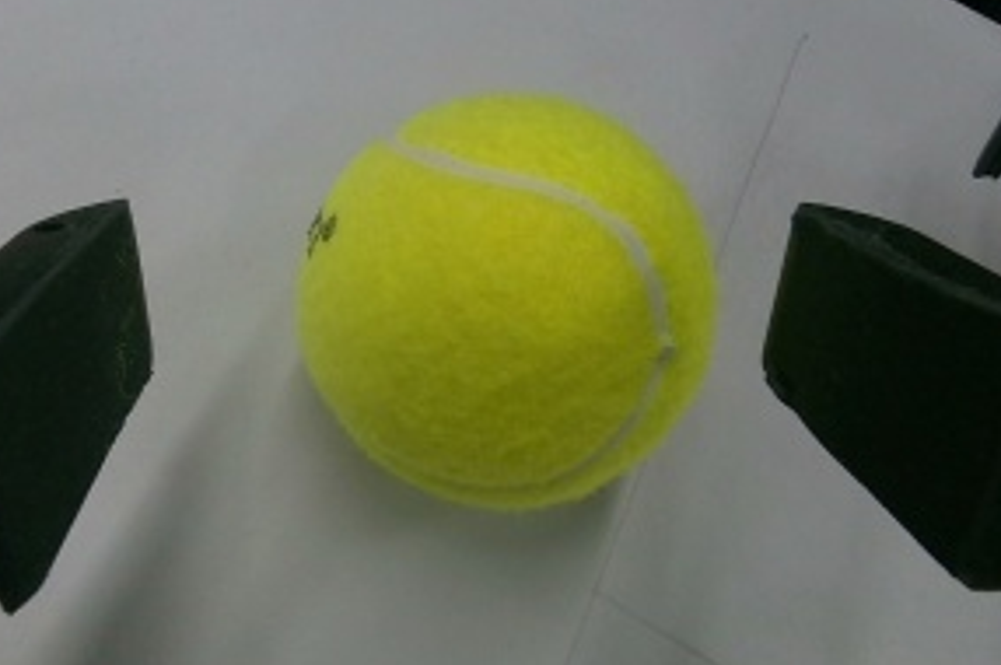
What's the ball's width (mm)? Answer in a sentence. Answer: It measures about 60 mm.
